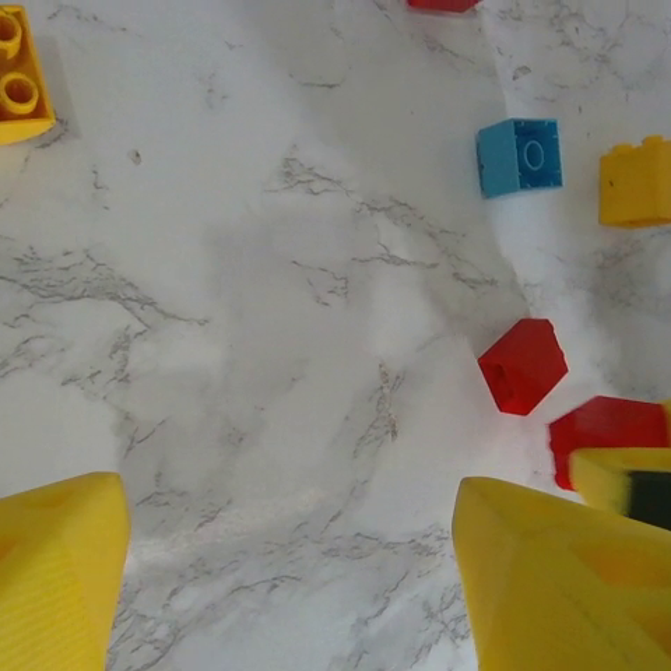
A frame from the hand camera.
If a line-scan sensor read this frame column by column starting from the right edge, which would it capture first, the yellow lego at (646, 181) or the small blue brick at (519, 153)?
The yellow lego.
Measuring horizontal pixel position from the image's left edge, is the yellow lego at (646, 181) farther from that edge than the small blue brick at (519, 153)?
Yes.
